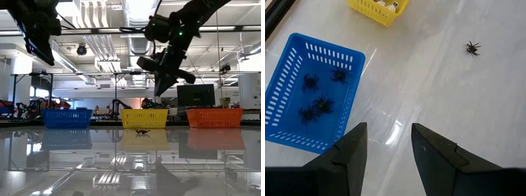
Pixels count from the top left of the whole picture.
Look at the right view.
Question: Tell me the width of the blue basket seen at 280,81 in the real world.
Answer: About 11.4 cm.

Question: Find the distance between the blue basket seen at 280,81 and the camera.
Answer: Depth: 25.2 cm.

